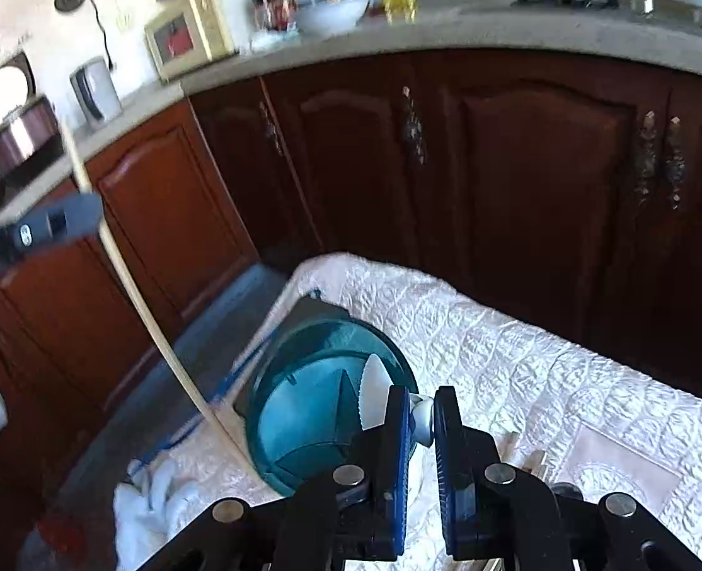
Say the depth of the spot at x=98, y=135. 83.6 cm
Estimate the camera's range to the spot at x=528, y=90. 47.1 cm
Compute the depth of the spot at x=319, y=301 in camera coordinates. 45.0 cm
Quick one: depth of the spot at x=293, y=390? 28.1 cm
The spot at x=201, y=244 and the spot at x=372, y=498: which one is nearer to the camera? the spot at x=372, y=498
Give the depth of the spot at x=521, y=401 relative to the camera. 29.4 cm
How distant is the spot at x=372, y=498 from the spot at x=528, y=90? 57.3 cm
